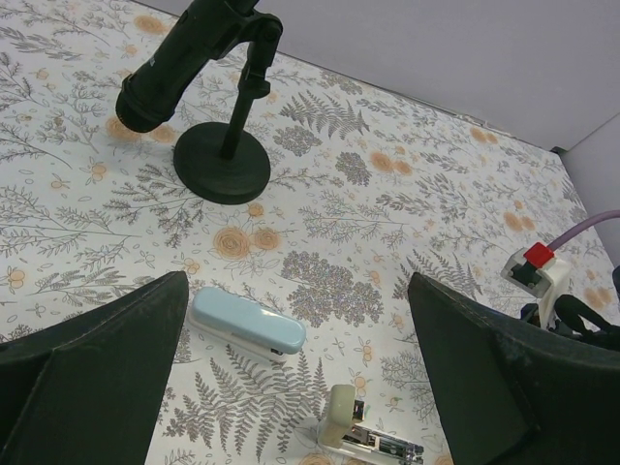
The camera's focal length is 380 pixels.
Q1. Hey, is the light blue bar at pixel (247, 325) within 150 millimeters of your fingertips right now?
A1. no

